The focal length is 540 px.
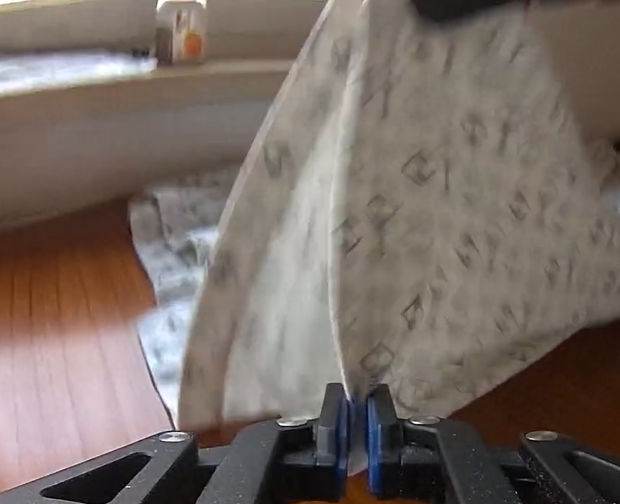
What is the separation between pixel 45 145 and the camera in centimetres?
39.7

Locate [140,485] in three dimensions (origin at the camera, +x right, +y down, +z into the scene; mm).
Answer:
(-27, 36, 74)

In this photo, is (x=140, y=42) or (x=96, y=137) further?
(x=140, y=42)

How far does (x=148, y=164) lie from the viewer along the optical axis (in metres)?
0.46

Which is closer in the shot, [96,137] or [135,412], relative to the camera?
[135,412]

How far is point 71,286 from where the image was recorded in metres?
0.32

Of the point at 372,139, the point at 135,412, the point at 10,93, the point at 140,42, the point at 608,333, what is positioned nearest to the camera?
the point at 372,139

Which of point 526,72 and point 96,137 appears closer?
point 526,72

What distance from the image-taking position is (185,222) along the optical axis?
0.38 meters

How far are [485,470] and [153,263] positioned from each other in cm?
29.8

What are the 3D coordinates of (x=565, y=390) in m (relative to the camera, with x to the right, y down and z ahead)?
(0.128, 0.071, 0.244)

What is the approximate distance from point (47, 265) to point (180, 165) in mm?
173

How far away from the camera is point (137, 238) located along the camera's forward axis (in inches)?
14.66

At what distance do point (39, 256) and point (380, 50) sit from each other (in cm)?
29.7

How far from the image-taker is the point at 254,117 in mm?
497

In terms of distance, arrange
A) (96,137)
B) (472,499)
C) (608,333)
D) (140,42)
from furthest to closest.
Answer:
(140,42) > (96,137) > (608,333) > (472,499)

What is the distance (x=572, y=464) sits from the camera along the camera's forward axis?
3.11 inches

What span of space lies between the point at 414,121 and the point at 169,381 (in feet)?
0.54

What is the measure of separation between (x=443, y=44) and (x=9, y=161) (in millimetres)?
361

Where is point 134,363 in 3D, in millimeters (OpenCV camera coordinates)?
(-90, 56, 259)

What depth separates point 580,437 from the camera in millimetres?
215

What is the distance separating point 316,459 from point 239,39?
542mm

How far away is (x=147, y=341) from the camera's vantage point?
10.81 inches
